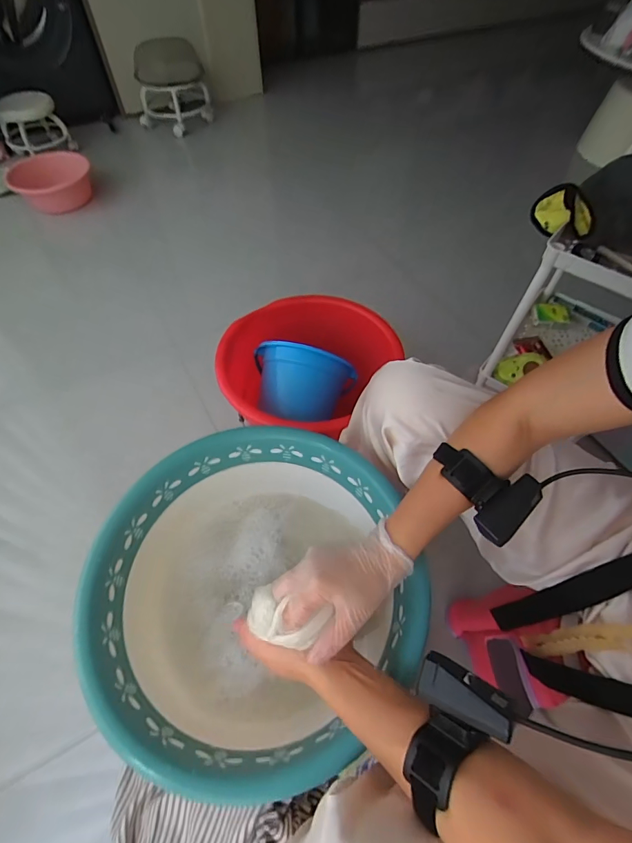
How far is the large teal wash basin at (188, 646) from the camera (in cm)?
48.7
